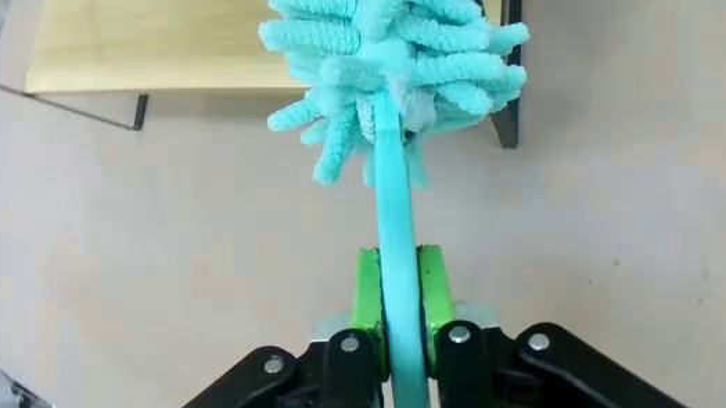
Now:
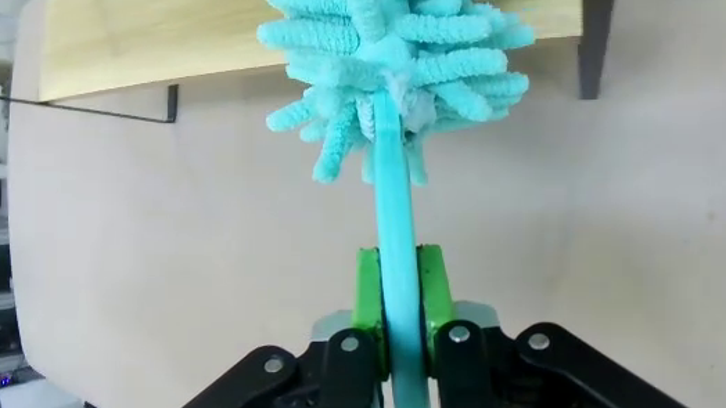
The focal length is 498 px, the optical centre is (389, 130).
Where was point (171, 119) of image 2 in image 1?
[137, 127]
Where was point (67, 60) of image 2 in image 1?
[55, 58]
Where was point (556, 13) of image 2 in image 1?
hidden
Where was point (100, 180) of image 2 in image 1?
[65, 176]
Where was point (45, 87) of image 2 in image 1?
[31, 80]
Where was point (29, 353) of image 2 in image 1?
out of view
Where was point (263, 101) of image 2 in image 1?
[225, 120]
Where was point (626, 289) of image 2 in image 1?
[538, 322]
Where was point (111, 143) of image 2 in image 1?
[80, 143]
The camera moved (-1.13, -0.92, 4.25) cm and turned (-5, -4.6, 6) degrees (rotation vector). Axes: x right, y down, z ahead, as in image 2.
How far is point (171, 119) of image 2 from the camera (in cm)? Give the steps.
Same point in image 1: (137, 127)
Lens distortion: too large to triangulate
Depth by eye ≈ 48.5 cm
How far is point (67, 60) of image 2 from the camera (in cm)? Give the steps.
Same point in image 1: (55, 58)
Lens distortion: too large to triangulate
Depth by eye ≈ 32.1 cm
